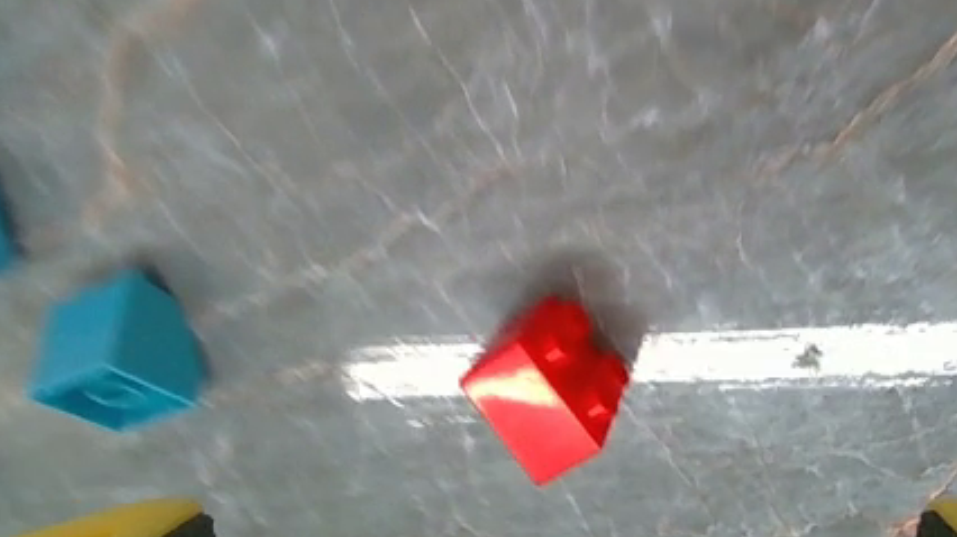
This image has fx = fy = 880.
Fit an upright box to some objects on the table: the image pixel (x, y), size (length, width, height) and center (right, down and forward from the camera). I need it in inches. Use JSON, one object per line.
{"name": "red toy brick", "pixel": [547, 387], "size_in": [1.3, 1.0, 1.3], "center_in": [0.7, 1.0, 8.3]}
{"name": "blue toy brick", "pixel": [120, 353], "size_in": [1.6, 1.3, 1.3], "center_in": [-3.9, 0.9, 10.0]}

